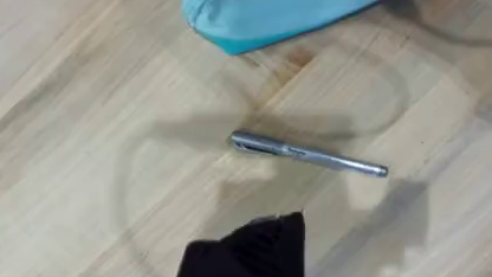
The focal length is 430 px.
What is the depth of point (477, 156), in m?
0.404
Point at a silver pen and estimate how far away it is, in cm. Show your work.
Position in the image: (308, 156)
Opposite edges: (229, 137), (388, 170)
Span in pixels = sqrt((388 - 229)^2 + (170 - 137)^2) = 162 px
Physical span: about 14.4 cm
Depth = focal length * physical span / span in pixels = 430 * 14.4 / 162 = 38.2 cm
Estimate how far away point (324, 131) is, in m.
0.386
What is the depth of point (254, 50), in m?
0.372
